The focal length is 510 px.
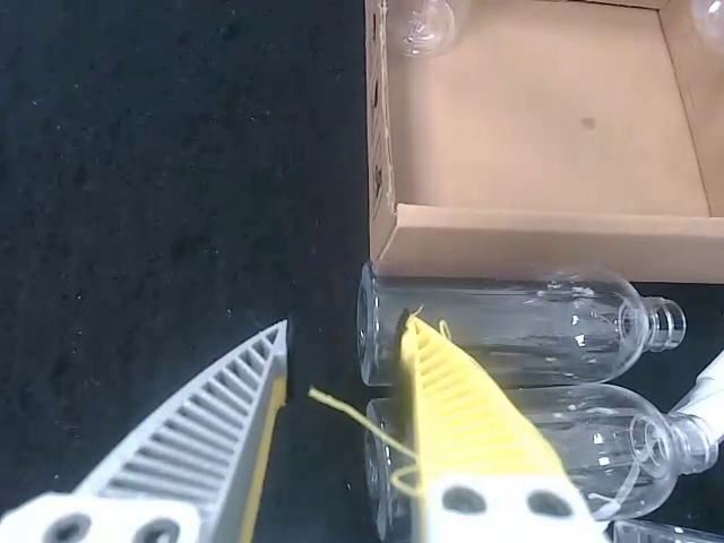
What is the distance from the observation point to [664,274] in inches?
7.90

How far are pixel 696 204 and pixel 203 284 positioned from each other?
221 millimetres

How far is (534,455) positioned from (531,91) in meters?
0.209

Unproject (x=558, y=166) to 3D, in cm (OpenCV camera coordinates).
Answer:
(9.6, -4.5, 23.7)

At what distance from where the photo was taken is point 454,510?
0.254 ft

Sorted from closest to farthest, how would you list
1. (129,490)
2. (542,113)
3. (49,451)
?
(129,490)
(49,451)
(542,113)

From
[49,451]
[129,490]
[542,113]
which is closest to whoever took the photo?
[129,490]

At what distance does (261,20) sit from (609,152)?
0.591ft

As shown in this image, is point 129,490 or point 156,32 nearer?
point 129,490

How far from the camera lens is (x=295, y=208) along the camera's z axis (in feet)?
0.724

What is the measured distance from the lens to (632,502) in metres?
0.155

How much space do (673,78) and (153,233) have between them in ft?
0.860

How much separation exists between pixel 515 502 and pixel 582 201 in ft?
0.604

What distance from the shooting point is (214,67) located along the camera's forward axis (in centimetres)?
24.6

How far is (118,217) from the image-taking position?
0.699ft

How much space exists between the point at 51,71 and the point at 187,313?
0.449 feet

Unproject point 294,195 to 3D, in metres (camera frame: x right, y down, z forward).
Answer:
(-0.024, -0.030, 0.223)

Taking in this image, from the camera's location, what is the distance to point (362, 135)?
23.7 centimetres

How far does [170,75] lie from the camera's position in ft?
0.795

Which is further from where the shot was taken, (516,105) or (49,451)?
(516,105)

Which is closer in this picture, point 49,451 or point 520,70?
point 49,451

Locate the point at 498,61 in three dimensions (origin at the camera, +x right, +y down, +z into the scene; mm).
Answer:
(74, -101, 257)

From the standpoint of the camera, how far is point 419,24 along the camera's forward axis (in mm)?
256
